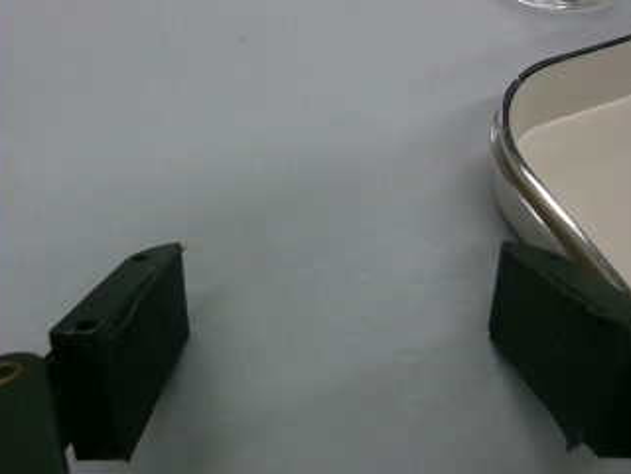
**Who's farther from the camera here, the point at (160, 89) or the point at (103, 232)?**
The point at (160, 89).

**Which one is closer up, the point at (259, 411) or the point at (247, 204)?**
The point at (259, 411).

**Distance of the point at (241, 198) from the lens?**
132 mm.

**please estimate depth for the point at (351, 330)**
112 mm.

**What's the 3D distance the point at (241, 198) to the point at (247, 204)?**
3 mm.

